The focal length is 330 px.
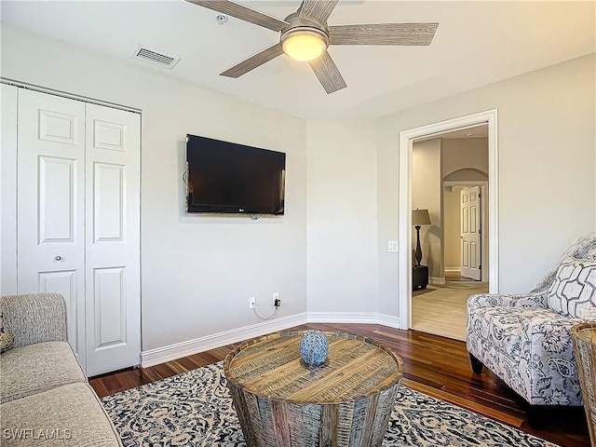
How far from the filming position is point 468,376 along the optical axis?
2.56 m

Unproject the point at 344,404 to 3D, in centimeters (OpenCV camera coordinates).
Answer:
(17, 69, 127)

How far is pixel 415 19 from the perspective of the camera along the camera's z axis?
2.15m

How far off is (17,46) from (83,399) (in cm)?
240

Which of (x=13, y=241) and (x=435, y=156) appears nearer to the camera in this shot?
(x=13, y=241)

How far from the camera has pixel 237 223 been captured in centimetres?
345

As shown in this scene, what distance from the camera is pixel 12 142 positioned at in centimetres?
224

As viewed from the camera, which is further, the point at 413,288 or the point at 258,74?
the point at 413,288

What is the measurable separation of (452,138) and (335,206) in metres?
4.03

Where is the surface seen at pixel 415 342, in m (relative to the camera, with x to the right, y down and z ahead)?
(1.18, 1.19, 3.35)

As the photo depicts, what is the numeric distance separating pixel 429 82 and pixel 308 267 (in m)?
2.40

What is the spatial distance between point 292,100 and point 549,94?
7.50 ft

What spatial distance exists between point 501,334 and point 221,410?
71.2 inches

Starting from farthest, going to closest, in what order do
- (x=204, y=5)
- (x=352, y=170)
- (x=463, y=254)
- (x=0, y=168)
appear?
(x=463, y=254)
(x=352, y=170)
(x=0, y=168)
(x=204, y=5)

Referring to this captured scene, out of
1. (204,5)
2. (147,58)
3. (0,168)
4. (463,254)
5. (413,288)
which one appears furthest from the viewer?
(463,254)

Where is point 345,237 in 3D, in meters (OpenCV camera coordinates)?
(0.58, 0.17, 4.12)

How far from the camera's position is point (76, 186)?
249 centimetres

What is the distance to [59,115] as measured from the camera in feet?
7.97

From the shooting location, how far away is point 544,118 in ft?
9.29

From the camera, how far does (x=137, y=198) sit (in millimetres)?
2762

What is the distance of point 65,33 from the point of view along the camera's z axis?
7.63 ft

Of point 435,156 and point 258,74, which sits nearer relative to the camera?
point 258,74

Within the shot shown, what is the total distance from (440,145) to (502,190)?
385 centimetres
